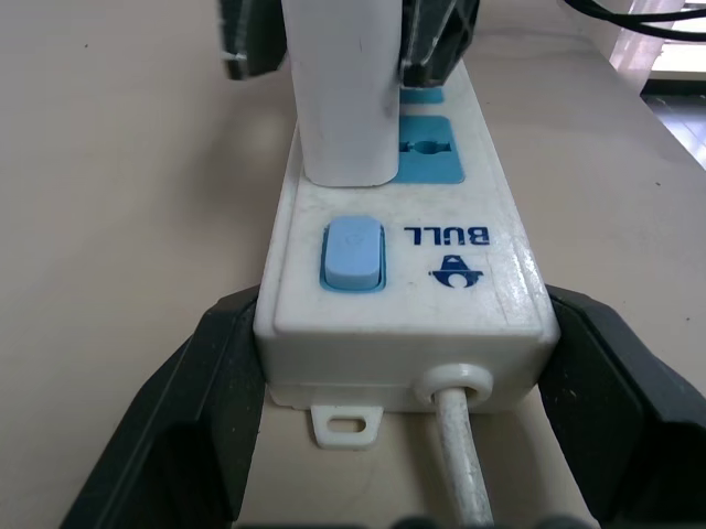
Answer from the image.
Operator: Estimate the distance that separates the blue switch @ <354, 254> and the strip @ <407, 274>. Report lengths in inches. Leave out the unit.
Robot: 0.5
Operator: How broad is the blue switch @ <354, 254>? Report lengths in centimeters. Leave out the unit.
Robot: 1.3
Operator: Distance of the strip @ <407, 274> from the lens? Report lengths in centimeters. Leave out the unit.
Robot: 8.8
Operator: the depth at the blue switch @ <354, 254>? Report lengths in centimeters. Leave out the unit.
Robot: 8.7
